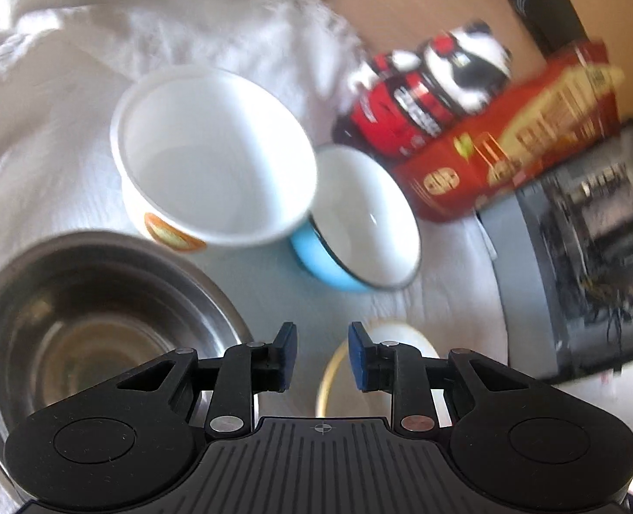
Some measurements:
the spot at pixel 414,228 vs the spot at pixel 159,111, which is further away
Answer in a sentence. Of the spot at pixel 414,228 and the spot at pixel 159,111, the one farther from the camera is the spot at pixel 414,228.
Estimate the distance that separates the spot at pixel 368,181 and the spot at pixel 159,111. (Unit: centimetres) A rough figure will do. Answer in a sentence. The spot at pixel 159,111 lies at a distance from the spot at pixel 368,181 of about 21cm.
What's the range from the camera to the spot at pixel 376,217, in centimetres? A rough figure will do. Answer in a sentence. The depth of the spot at pixel 376,217 is 34cm.
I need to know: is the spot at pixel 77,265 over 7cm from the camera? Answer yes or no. yes
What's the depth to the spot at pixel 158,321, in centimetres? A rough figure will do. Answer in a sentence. The estimated depth of the spot at pixel 158,321 from the camera is 18cm.
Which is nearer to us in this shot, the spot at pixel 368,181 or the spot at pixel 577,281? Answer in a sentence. Comparing the spot at pixel 368,181 with the spot at pixel 577,281, the nearer to the camera is the spot at pixel 368,181.
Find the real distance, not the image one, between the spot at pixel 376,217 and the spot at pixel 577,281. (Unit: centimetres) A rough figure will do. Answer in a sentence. Taking depth into account, the spot at pixel 376,217 and the spot at pixel 577,281 are 39cm apart.
